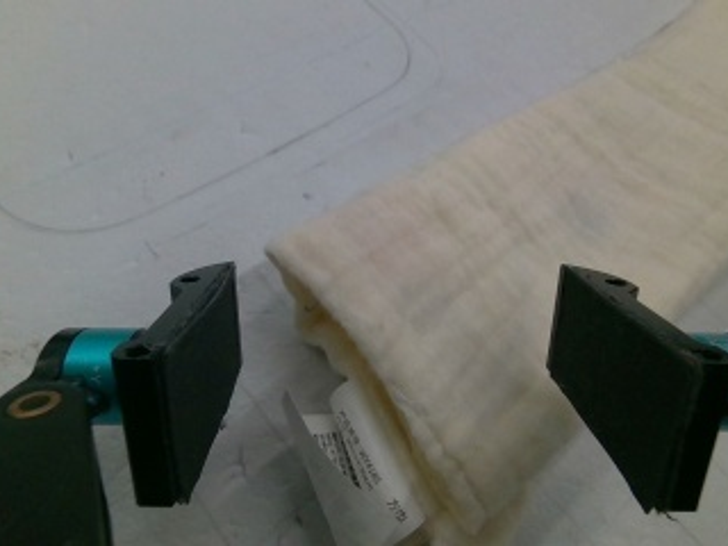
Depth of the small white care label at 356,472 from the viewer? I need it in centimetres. about 9.4 cm
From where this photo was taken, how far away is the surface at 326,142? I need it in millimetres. about 153 mm
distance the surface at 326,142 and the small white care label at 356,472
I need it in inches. about 3.9 in
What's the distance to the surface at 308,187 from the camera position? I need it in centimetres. about 14.3 cm
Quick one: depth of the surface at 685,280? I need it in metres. about 0.127 m
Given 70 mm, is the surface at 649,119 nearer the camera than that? no
